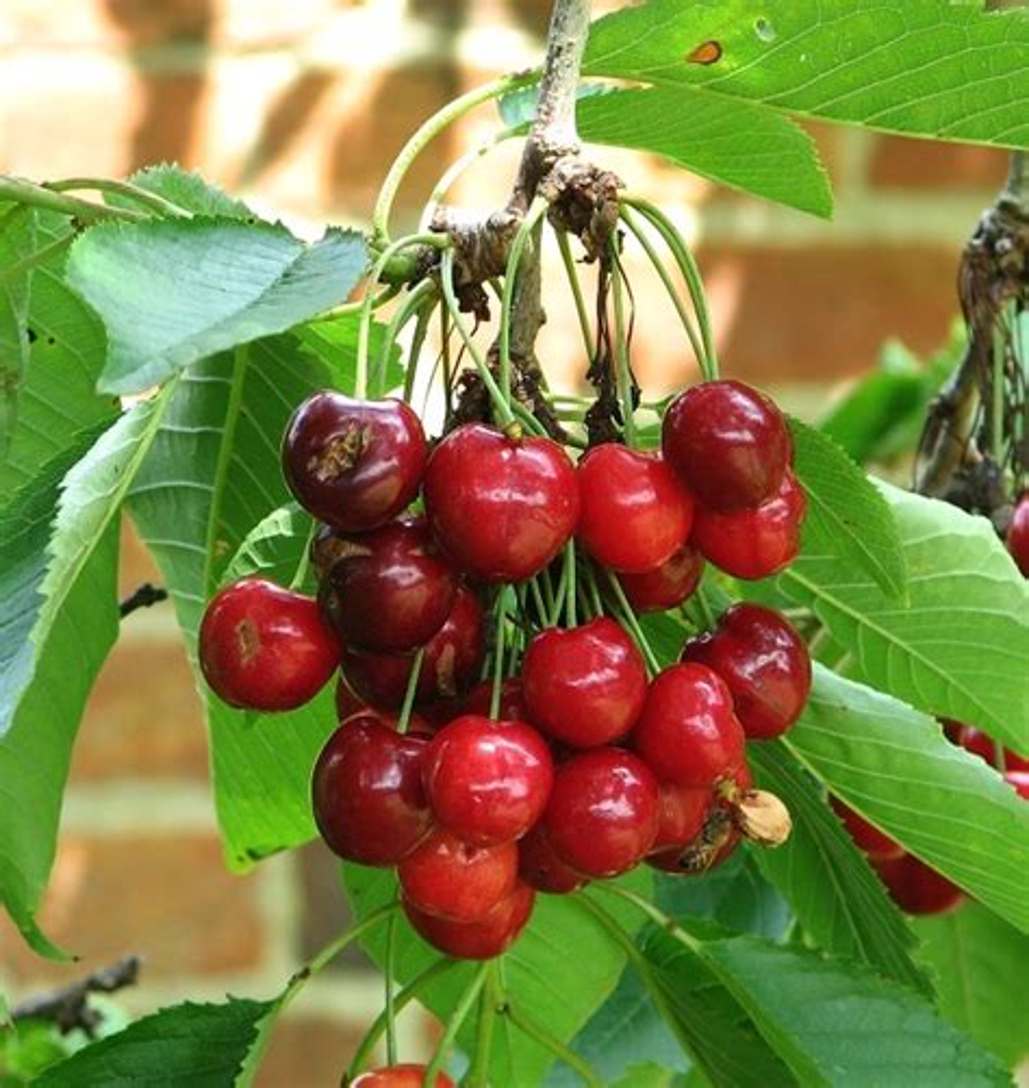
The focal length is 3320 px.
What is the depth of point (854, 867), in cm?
57.5
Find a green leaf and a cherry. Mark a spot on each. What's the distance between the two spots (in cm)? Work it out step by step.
Green leaf: at (845, 1019), depth ~ 55.4 cm
Cherry: at (500, 502), depth ~ 47.7 cm
Offset across the image ~ 10.3 cm
Depth offset = 55.4 - 47.7 = 7.7 cm
Total distance = sqrt(offset across the image**2 + depth offset**2) = sqrt(10.3**2 + 7.7**2) = 12.9 cm
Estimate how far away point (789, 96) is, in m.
0.56
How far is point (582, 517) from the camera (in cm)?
49.8
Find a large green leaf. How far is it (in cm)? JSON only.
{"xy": [202, 287], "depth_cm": 47.4}
